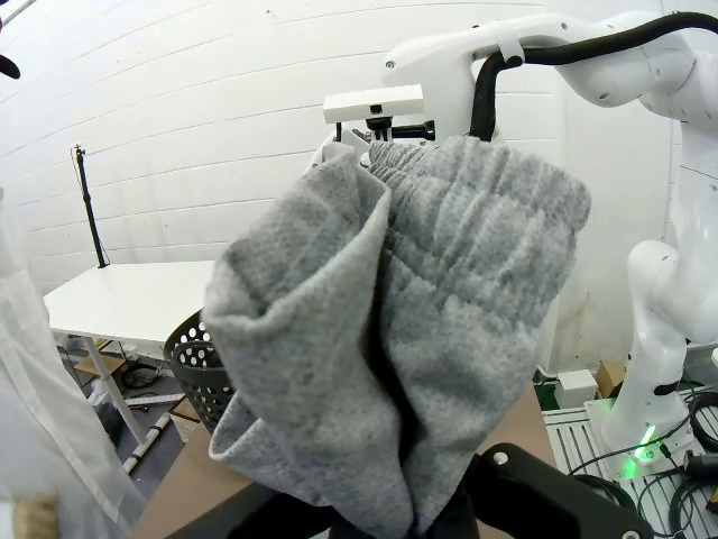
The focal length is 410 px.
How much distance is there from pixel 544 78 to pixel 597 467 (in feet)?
4.688

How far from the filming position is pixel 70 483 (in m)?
0.362

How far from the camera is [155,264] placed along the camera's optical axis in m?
1.542

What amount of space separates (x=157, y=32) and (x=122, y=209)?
0.948m

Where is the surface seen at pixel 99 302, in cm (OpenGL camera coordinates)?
(-91.5, -10.2, -123.3)

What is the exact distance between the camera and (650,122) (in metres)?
1.320

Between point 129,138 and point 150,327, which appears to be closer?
point 150,327

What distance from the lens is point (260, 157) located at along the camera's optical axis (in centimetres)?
172.4

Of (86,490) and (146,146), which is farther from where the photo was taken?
(146,146)

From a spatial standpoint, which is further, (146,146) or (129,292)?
(146,146)

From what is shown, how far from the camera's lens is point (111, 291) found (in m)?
1.324

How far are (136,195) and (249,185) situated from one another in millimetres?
670

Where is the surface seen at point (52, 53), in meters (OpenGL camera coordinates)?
(-1.754, 1.264, -1.587)

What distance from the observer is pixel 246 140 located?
1.705 meters

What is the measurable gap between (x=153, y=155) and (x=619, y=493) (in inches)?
85.24

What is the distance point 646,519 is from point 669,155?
155.7cm

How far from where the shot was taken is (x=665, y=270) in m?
0.514

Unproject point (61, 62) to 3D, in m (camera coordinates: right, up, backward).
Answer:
(-1.669, 1.189, -1.609)

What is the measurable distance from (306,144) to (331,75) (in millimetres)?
316

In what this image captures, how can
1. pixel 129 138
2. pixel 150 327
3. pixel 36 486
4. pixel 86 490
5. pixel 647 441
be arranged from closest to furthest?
pixel 36 486
pixel 86 490
pixel 647 441
pixel 150 327
pixel 129 138

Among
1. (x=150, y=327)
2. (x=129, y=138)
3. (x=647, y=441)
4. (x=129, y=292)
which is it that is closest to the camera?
(x=647, y=441)

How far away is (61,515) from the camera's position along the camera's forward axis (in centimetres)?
32.8

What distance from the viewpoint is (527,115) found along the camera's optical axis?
1.468 meters
